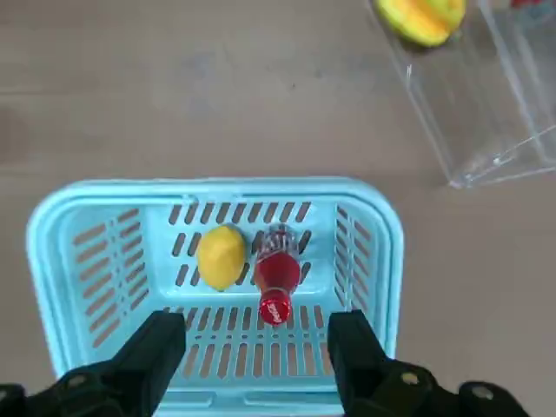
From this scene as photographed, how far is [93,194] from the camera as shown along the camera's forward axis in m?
0.273

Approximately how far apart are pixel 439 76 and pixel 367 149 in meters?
0.125

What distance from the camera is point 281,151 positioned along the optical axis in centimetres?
44.3

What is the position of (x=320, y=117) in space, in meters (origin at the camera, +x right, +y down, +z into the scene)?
(0.051, -0.122, 0.432)

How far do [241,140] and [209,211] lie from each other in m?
0.106

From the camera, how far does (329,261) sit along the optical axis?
0.477 meters

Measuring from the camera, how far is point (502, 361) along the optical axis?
52.5 centimetres

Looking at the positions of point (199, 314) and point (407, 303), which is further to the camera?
point (407, 303)

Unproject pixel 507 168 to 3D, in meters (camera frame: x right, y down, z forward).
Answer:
(0.305, -0.059, 0.447)

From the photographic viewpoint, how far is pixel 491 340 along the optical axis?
515mm

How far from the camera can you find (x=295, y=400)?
331 mm

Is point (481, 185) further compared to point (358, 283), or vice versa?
point (481, 185)

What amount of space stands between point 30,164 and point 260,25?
35.4cm

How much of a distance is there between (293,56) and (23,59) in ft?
1.099

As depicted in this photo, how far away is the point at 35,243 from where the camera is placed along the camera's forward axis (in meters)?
0.283

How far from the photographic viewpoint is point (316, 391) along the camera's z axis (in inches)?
13.55

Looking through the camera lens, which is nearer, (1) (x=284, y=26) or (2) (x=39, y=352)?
(1) (x=284, y=26)

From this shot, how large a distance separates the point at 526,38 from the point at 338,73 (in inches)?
9.16

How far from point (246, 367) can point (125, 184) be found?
23.2cm

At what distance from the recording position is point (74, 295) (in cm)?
31.6

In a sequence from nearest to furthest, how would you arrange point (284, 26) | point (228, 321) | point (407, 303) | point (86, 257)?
point (86, 257), point (284, 26), point (228, 321), point (407, 303)

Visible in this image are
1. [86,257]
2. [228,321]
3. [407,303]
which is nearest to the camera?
[86,257]

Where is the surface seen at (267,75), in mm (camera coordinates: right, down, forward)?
(-17, -172, 419)
